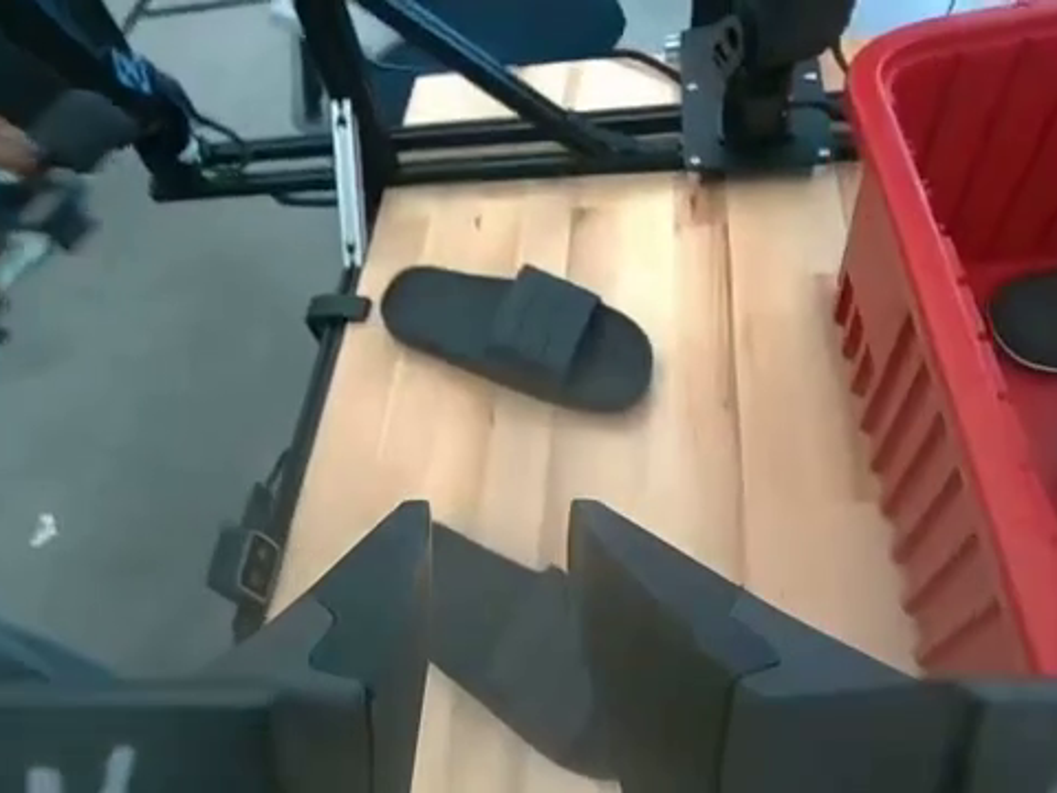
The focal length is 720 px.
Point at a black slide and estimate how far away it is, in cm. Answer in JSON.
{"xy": [527, 331], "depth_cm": 55.6}
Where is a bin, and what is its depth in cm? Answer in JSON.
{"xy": [998, 95], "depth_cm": 42.7}
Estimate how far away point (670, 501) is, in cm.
51.1
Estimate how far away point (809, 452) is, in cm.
50.6
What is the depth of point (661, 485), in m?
0.518
